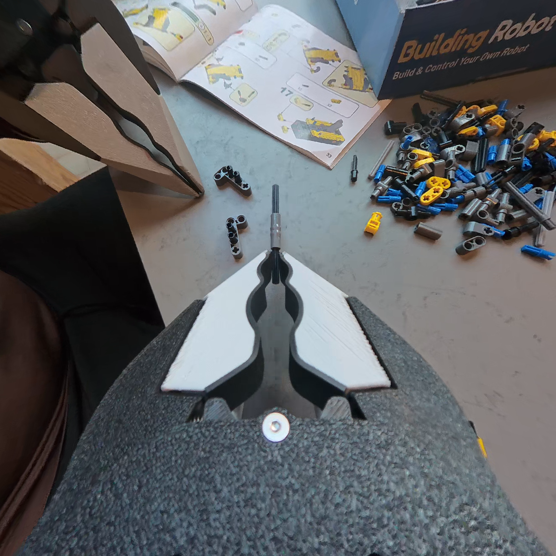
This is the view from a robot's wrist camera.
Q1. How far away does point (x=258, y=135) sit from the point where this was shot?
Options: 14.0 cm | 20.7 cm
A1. 20.7 cm

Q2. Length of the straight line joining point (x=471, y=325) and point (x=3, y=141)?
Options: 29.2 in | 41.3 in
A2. 41.3 in

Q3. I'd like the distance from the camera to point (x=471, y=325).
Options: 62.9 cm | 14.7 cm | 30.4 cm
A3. 14.7 cm

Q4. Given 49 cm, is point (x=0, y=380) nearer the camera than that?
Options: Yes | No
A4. Yes

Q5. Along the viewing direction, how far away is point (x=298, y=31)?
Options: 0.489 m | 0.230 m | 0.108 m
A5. 0.230 m

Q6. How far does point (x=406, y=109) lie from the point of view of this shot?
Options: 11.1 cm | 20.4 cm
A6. 20.4 cm

